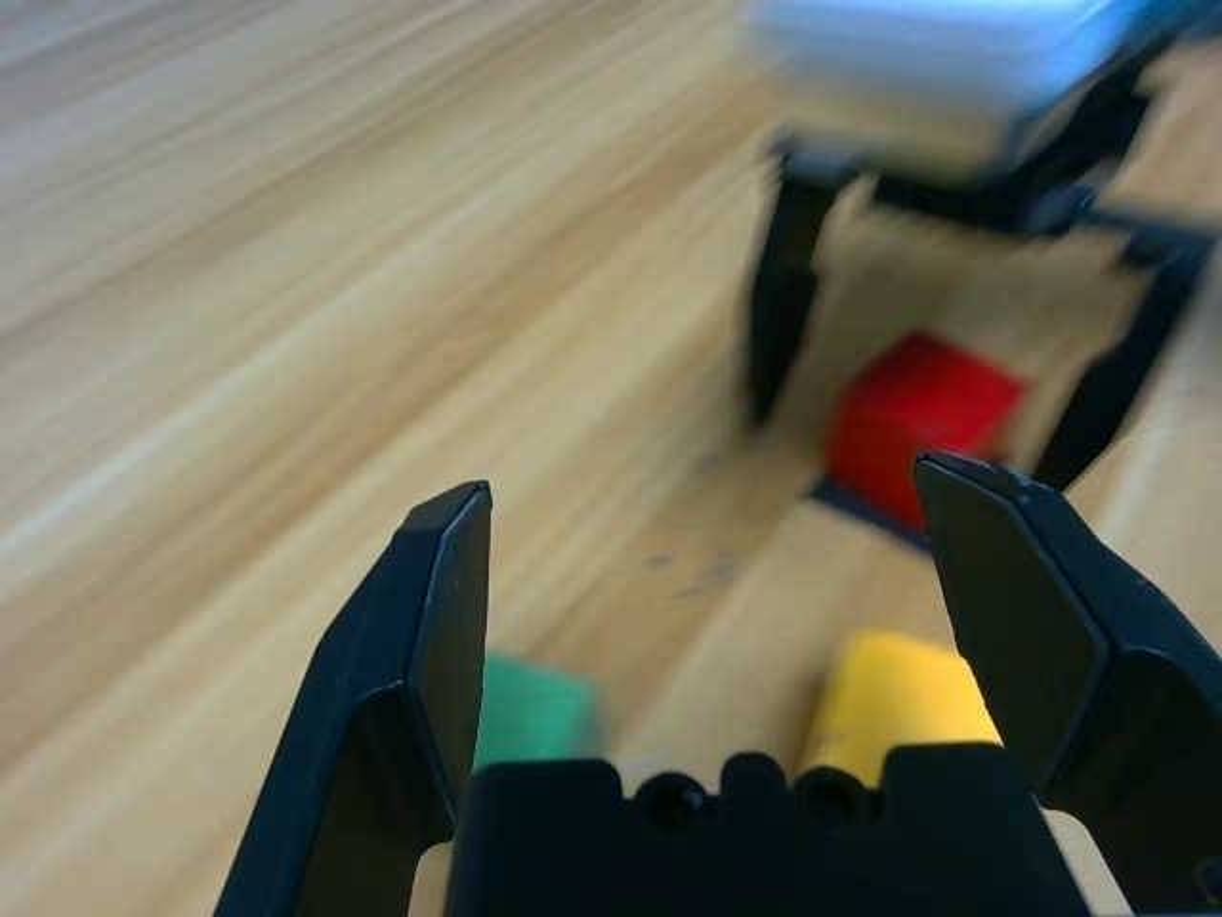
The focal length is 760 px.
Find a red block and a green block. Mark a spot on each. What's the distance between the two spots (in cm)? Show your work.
Red block: at (927, 396), depth ≈ 22.2 cm
Green block: at (537, 717), depth ≈ 18.1 cm
Gap in the image plane ≈ 13.7 cm
Depth gap = 22.2 - 18.1 = 4.1 cm
Straight-line distance = √(gap in the image plane² + depth gap²) = √(13.7² + 4.1²) = 14.3 cm
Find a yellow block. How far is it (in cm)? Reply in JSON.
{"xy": [902, 688], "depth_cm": 16.6}
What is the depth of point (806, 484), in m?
0.253
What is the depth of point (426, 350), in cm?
30.8
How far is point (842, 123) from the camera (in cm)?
11.8
